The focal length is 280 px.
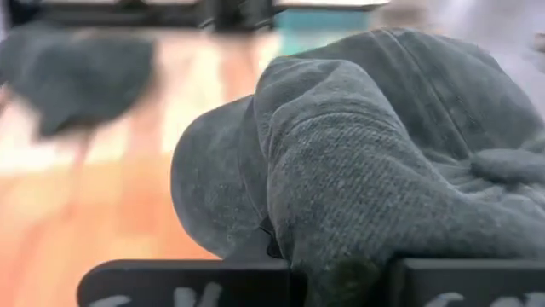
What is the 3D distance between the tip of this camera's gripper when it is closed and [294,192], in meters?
0.035

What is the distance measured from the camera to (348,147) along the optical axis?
0.249 ft

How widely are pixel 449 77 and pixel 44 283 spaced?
0.368 metres

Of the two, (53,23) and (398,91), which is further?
(53,23)

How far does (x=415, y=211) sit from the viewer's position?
65 millimetres

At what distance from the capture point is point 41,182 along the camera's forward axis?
320 mm

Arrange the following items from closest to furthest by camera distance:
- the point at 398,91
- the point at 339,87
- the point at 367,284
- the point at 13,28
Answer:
the point at 367,284, the point at 339,87, the point at 398,91, the point at 13,28

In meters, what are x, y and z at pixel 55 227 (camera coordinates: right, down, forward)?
(-0.234, 0.077, 0.294)

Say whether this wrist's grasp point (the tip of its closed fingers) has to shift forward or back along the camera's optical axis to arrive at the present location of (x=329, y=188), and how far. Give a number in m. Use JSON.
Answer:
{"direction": "back", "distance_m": 0.038}

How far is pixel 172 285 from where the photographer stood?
3.6 centimetres

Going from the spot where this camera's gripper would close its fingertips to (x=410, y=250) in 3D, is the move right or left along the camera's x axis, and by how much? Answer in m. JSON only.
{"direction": "right", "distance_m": 0.020}

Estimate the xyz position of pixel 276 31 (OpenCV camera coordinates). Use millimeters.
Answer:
(7, -255, 566)

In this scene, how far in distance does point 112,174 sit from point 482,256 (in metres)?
0.369

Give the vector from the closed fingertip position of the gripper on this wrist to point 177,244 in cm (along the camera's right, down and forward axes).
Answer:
(-11.5, 7.8, 19.1)

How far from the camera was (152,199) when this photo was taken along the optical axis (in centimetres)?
32.6

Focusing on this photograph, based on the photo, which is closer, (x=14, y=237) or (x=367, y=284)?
(x=367, y=284)

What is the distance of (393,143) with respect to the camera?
0.258ft

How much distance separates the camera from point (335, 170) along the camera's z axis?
73 millimetres

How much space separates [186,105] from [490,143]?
0.383 metres

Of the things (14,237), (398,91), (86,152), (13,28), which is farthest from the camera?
(13,28)

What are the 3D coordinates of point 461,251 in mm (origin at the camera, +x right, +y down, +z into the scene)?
(43, 22, 63)

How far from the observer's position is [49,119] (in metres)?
0.338

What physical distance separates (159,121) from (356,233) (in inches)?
15.12

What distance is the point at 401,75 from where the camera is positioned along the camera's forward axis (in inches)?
5.04

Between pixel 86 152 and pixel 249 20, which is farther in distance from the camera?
pixel 249 20

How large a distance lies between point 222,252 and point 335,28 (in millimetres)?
507

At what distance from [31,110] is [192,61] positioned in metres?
0.240
